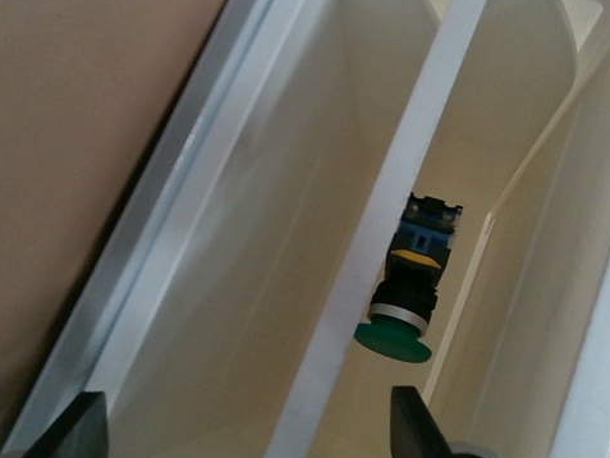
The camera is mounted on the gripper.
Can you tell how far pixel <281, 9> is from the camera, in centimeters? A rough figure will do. 19cm
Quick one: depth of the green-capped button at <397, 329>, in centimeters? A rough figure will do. 24cm
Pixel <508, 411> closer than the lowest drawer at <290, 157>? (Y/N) Y
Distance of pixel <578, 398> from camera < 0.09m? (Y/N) N
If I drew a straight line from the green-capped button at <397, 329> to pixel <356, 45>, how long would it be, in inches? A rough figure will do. 6in
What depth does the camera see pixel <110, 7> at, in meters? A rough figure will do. 0.14m
